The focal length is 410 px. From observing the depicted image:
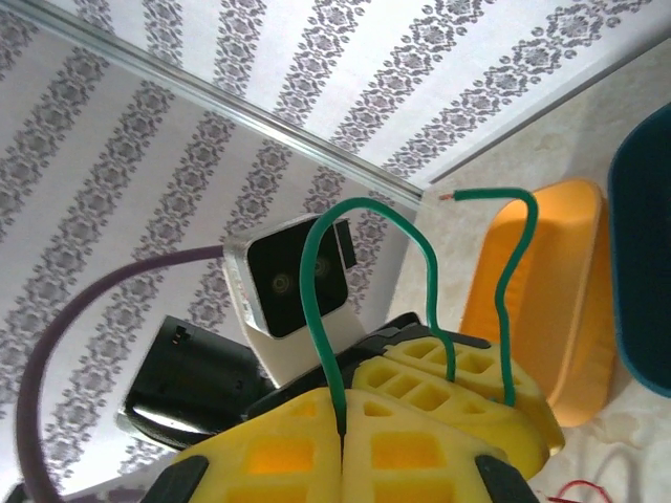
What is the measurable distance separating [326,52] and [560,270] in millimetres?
494

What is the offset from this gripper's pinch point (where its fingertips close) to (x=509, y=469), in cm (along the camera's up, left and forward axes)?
(0.4, -2.5, -3.3)

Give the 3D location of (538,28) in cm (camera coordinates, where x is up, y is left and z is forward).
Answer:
(29.1, -26.0, 52.3)

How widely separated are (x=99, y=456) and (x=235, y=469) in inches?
32.37

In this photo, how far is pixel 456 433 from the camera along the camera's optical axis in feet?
0.23

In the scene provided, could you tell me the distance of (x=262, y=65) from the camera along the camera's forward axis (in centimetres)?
75.6

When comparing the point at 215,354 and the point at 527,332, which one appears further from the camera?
the point at 527,332

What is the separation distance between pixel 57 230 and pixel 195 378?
0.69m

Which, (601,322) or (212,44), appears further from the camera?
(212,44)

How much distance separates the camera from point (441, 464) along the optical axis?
0.06 m

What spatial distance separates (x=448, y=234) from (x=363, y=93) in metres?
0.30

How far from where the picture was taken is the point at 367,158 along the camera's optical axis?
0.93 m

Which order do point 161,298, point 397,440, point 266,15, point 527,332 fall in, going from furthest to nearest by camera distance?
point 161,298 → point 266,15 → point 527,332 → point 397,440

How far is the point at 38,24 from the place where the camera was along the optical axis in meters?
0.79

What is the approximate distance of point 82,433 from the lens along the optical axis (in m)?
0.71

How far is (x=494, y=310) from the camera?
492mm

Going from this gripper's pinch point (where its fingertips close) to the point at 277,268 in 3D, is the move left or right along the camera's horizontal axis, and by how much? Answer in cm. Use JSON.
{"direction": "left", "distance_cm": 2.3}

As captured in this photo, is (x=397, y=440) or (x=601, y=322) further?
(x=601, y=322)

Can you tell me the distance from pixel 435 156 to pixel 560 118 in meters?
0.29

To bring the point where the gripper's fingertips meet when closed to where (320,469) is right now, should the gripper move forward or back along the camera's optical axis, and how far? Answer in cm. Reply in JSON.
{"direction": "back", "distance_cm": 3.2}

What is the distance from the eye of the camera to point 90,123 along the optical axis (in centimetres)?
79.3

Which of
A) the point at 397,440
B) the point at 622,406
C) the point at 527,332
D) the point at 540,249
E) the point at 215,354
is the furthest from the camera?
the point at 540,249

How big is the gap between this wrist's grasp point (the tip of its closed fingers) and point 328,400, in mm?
11

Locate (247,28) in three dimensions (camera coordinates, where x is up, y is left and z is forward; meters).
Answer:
(0.380, 0.147, 0.684)

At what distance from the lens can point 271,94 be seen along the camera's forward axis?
32.66 inches

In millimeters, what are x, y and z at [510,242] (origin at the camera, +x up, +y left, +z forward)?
(17, -216, 509)

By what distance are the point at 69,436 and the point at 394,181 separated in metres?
0.81
